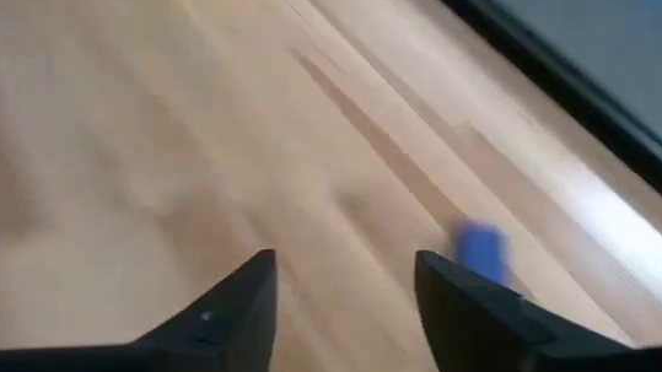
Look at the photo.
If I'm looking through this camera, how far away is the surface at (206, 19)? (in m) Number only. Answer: 0.307
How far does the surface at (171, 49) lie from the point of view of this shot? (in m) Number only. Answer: 0.285
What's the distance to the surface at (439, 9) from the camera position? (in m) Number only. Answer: 0.353
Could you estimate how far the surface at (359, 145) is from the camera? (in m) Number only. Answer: 0.263
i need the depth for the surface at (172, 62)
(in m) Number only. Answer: 0.279
